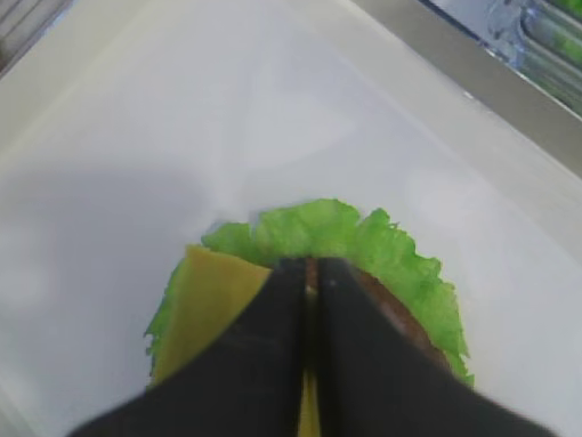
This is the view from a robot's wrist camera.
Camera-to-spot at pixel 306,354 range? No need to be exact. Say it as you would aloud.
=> twelve centimetres
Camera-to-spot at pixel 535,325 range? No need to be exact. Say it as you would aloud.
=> twenty-one centimetres
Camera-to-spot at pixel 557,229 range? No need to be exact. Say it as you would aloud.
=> twenty-one centimetres
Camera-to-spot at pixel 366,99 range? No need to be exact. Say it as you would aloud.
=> twenty-four centimetres
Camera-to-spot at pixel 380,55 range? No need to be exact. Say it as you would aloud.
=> twenty-four centimetres
